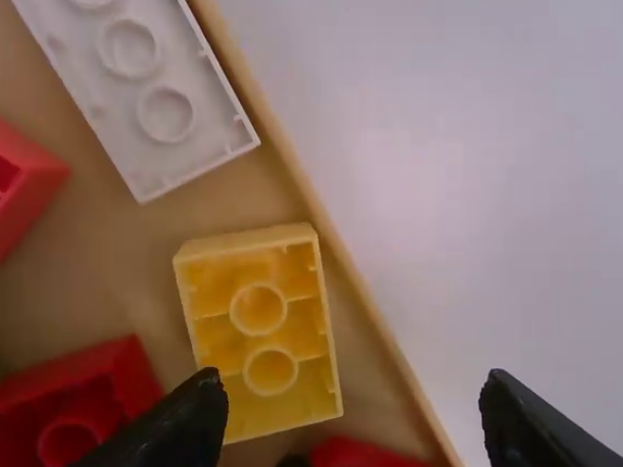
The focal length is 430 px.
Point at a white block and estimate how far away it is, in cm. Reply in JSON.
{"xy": [134, 84], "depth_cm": 9.6}
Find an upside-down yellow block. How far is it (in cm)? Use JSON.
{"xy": [262, 327], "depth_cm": 10.3}
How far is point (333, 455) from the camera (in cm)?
11.7
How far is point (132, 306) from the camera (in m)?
0.113
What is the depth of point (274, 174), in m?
0.114
